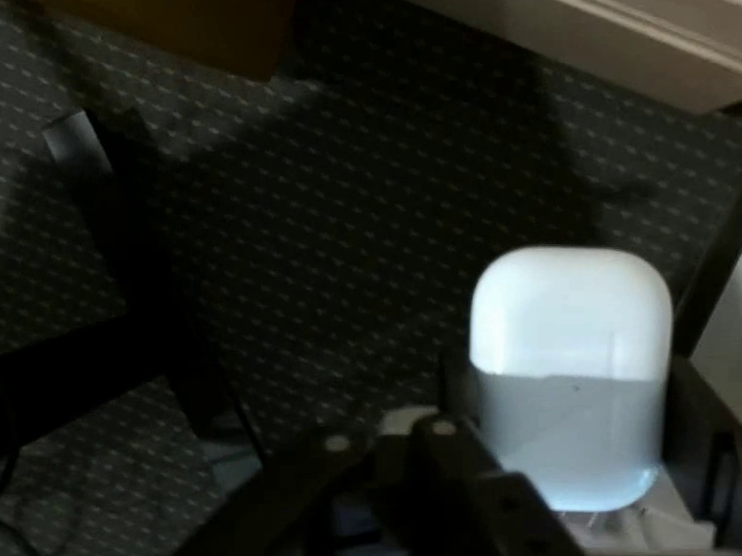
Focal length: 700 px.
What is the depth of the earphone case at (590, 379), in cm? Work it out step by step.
True size ≈ 4.3 cm
Edges: (473, 375), (667, 383)
Size in pixels = √((667 − 473)² + (383 − 375)²) = 194 px
Depth = focal length × true size ÷ size in pixels = 700 × 4.3 ÷ 194 = 15.5 cm
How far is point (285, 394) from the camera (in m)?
1.035
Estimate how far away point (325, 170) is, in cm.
96.3
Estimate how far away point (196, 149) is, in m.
0.972
